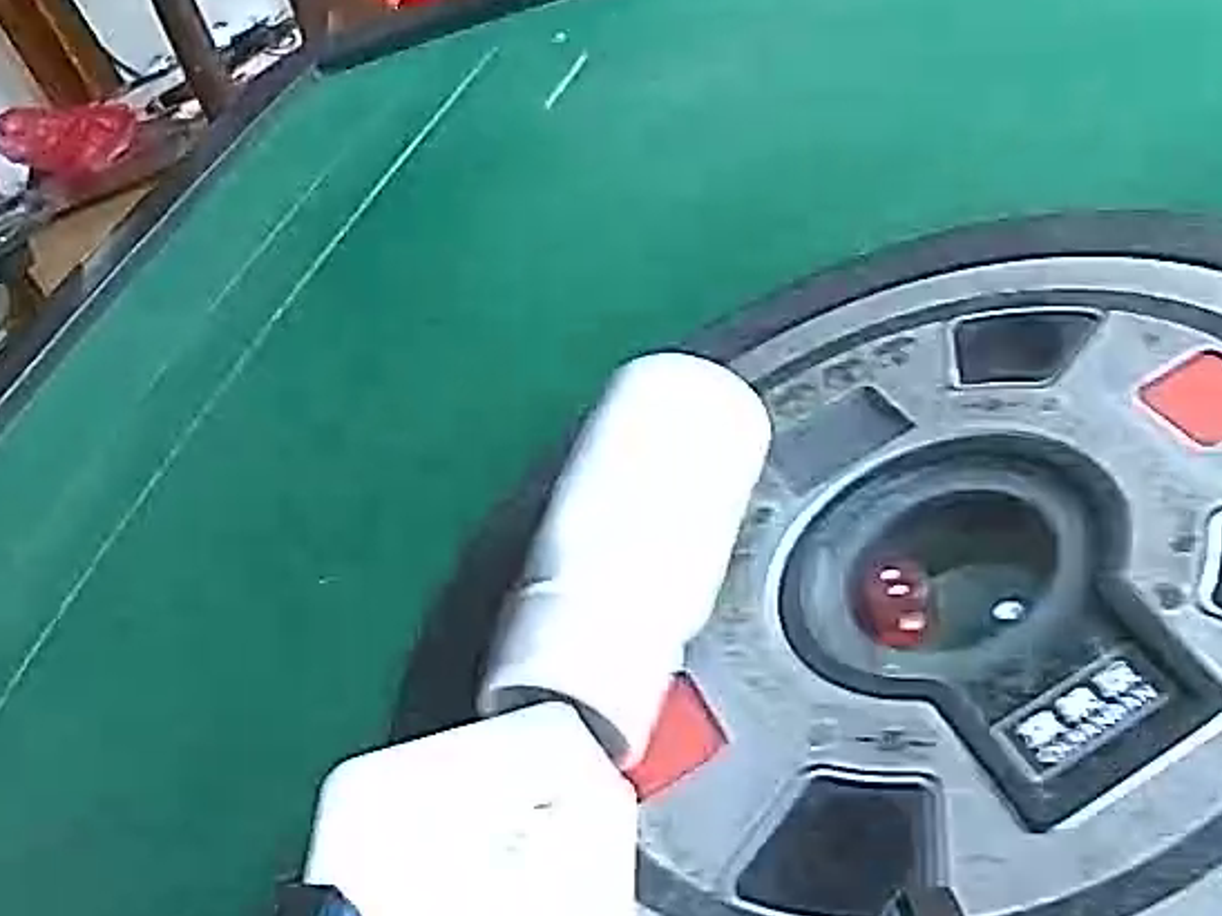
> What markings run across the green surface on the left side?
Long, thin, pale straight lines
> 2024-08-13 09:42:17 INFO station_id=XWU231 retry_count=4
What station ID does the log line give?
The station ID in the log line is XWU231.
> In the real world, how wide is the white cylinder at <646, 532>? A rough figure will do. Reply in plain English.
The breadth of the white cylinder at <646, 532> is about 4 cm.
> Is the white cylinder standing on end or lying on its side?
Lying on its side
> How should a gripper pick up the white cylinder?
Grip it gently across its curved sides so that it doesn't roll away.
